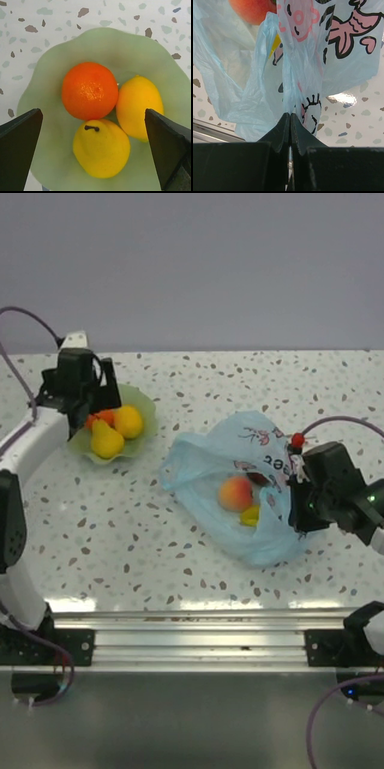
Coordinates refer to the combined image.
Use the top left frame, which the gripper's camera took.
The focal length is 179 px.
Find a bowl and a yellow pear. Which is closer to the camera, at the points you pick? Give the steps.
Bowl: at (45, 67), depth ≈ 22.1 cm
Yellow pear: at (102, 147), depth ≈ 19.7 cm
Depths: 19.7 < 22.1
Closer to the camera: yellow pear
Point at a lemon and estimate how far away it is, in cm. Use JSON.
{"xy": [140, 106], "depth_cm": 22.2}
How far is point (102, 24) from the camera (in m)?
0.30
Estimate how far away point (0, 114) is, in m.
0.27
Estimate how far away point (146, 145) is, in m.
0.26
